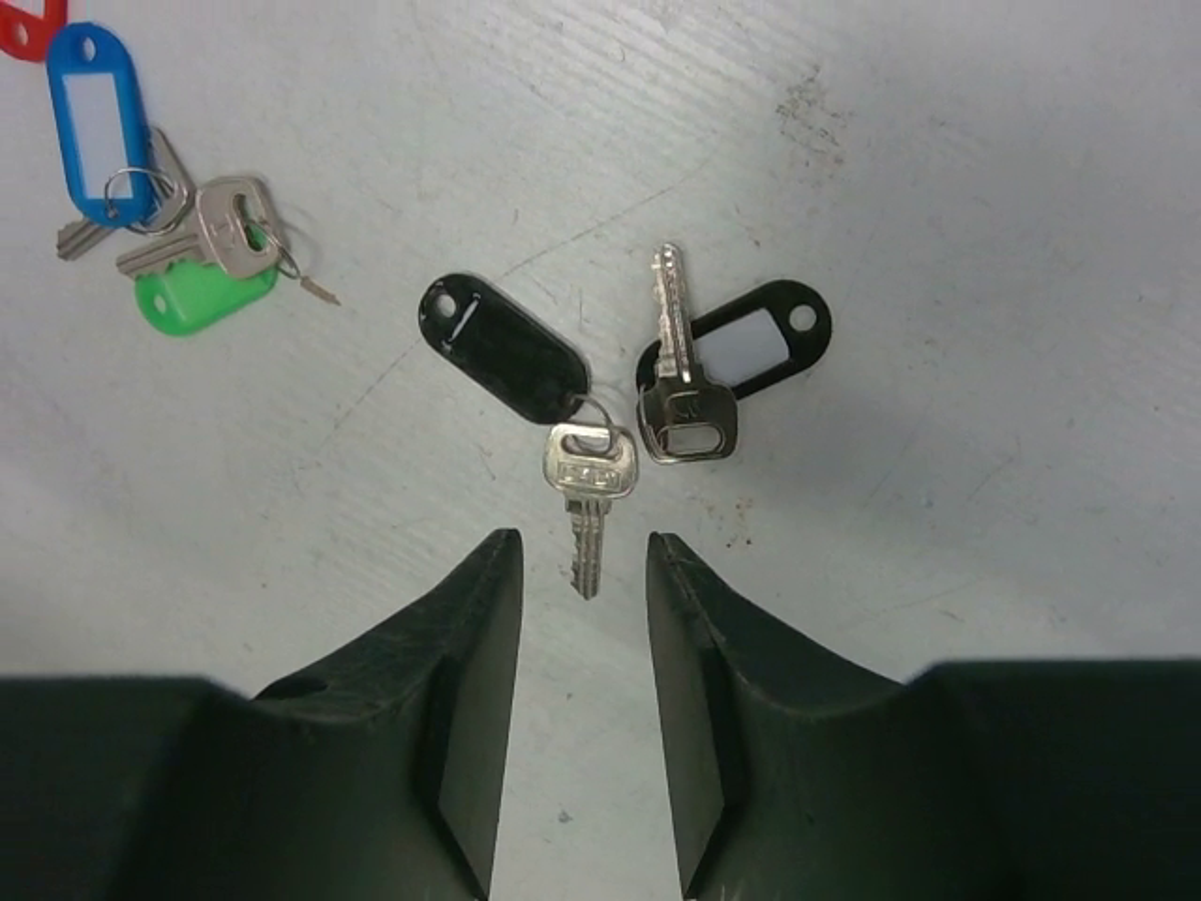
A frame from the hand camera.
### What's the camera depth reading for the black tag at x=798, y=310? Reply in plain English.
Somewhere near 6.7 inches.

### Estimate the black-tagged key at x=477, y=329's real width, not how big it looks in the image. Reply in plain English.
Somewhere near 0.9 inches.

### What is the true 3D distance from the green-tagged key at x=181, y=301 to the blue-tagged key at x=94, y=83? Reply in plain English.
2.2 inches or so.

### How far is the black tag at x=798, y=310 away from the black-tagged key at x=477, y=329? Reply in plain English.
~3.1 inches

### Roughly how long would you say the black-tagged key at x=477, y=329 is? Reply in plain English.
Roughly 1.9 inches at its longest.

